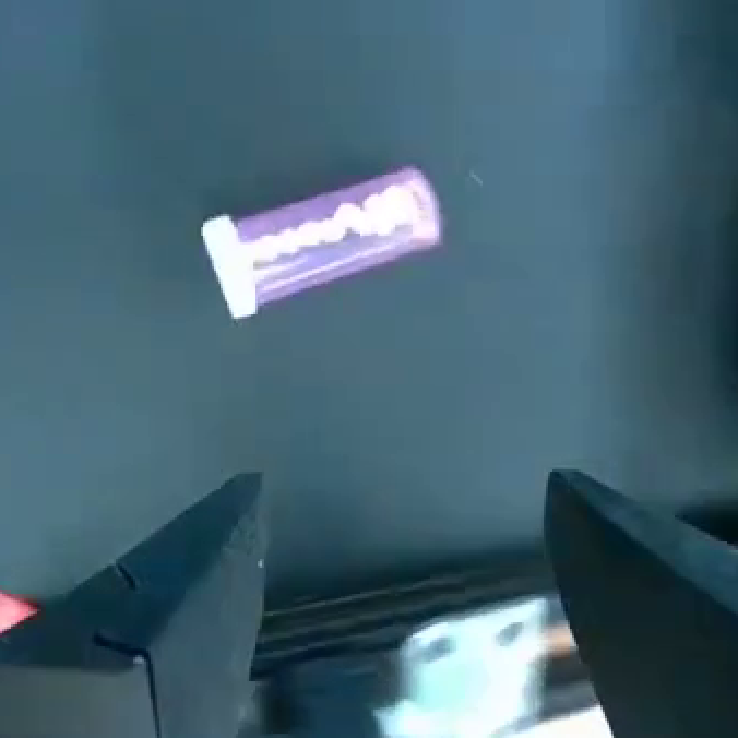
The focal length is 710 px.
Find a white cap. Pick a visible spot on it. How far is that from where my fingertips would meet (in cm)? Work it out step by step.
Where the fingertips would meet: at (427, 513), depth ≈ 10.9 cm
White cap: at (232, 260), depth ≈ 19.0 cm
Ahead = object depth - fingertip depth = 19.0 - 10.9 = 8.1 cm
Right of the fingertips ≈ -4.4 cm
Down from the fingertips ≈ -5.4 cm
Total distance = sqrt(ahead^2 + right^2 + down^2) = sqrt(8.1^2 + (-4.4)^2 + (-5.4)^2) = 10.7 cm
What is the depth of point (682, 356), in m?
0.26
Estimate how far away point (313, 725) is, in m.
0.24
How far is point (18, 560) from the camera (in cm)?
22.9
